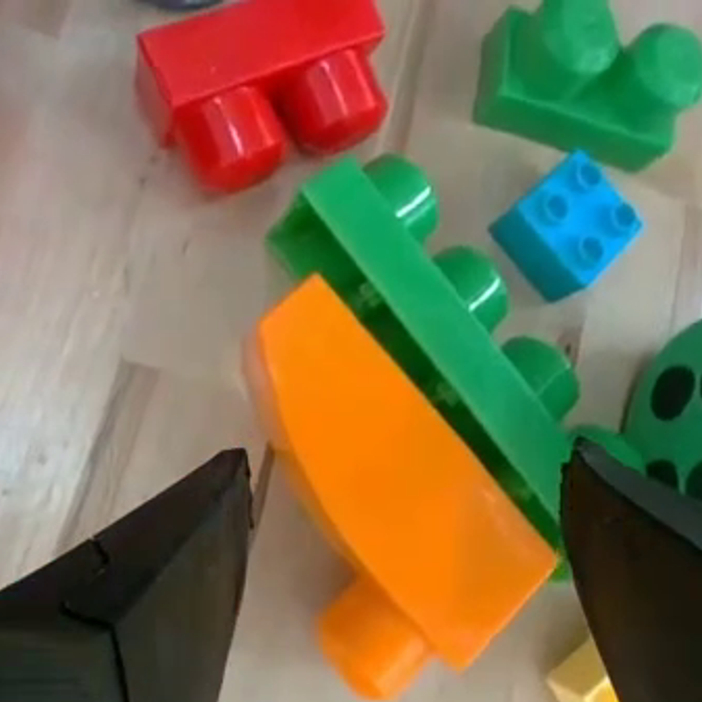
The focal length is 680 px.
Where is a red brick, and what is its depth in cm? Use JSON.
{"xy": [257, 84], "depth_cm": 17.1}
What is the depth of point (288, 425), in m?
0.15
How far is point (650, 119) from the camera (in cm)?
20.6
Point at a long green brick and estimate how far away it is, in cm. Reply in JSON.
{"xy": [450, 313], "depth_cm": 16.8}
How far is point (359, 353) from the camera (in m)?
0.16
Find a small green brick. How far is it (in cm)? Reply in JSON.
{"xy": [596, 78], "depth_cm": 20.6}
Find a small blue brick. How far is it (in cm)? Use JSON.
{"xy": [565, 219], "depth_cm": 19.3}
